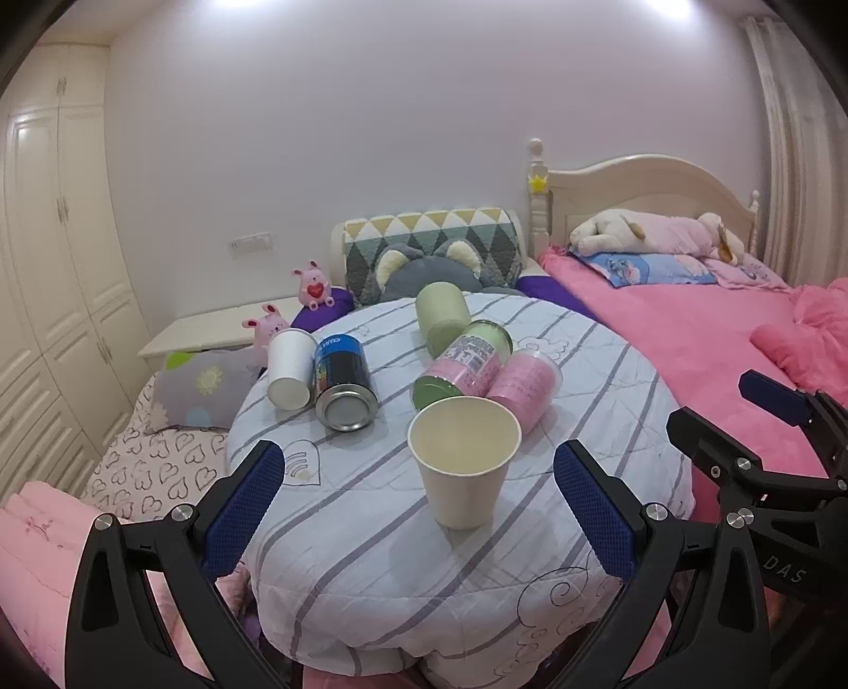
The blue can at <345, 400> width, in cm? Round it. 6 cm.
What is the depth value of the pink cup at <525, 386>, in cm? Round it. 29 cm.
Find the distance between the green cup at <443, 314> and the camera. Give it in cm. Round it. 43 cm.
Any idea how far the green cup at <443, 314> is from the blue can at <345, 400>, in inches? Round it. 7 in.
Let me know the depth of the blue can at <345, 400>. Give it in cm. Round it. 31 cm.
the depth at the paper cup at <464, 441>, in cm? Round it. 23 cm.
